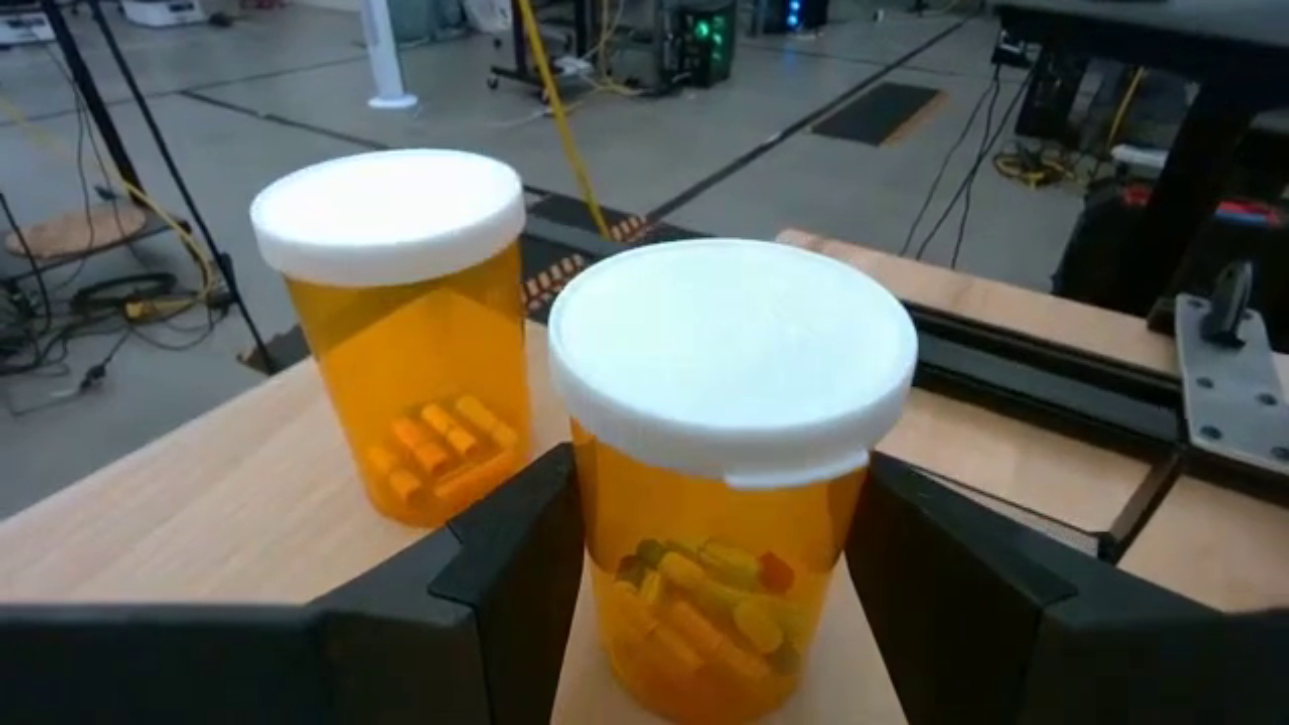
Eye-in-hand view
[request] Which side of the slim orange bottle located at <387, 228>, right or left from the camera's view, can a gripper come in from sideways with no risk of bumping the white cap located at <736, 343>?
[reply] left
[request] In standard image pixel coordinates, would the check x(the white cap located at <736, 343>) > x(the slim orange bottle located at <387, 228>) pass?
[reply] yes
